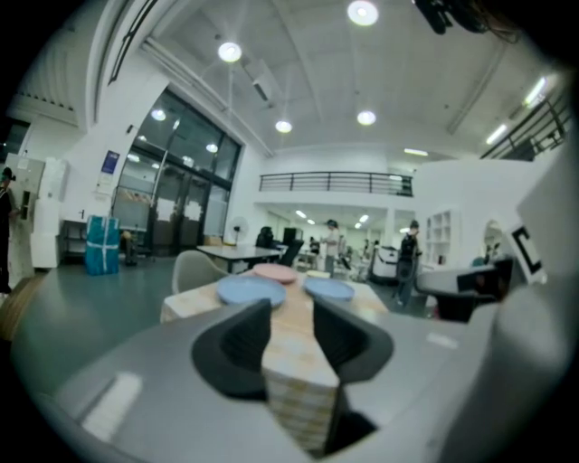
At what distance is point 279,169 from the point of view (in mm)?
5532

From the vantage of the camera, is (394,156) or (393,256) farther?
(394,156)

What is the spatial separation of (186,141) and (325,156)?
4825 mm

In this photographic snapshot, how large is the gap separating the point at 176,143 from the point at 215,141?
1.46m

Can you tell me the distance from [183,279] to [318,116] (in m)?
5.85

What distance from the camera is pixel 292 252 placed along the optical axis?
1.51 m

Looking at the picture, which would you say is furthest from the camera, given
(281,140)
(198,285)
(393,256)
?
(281,140)

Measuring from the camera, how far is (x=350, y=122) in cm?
391.2

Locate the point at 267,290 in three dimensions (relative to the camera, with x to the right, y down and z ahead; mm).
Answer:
(-96, 232, 513)

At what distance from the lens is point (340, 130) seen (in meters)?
4.35

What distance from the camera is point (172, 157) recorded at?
2575 mm

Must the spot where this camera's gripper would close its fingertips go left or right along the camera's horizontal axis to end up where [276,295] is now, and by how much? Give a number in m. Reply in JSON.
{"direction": "left", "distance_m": 0.065}

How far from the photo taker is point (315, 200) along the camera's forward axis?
4.71 meters

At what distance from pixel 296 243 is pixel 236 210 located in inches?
159.84

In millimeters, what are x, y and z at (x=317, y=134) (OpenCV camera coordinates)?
(1071, -3987, 4764)

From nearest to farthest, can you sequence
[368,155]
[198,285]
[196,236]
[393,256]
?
[198,285] → [393,256] → [196,236] → [368,155]

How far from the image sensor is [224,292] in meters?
0.41

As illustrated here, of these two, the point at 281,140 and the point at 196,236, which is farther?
the point at 281,140

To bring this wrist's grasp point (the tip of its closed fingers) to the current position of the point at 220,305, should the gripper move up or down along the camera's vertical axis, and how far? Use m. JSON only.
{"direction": "down", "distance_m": 0.165}

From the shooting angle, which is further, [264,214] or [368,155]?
[264,214]

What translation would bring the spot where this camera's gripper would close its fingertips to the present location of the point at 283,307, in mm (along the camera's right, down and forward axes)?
(-35, 199, 316)

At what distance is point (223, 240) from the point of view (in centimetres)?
465.7

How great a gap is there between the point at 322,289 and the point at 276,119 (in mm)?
6084

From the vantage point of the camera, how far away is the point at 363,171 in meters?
4.40

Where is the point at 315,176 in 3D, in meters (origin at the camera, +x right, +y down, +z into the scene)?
(0.908, -2.137, 4.951)

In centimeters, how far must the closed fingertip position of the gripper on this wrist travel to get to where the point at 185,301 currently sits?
40.7

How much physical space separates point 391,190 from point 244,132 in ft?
18.87
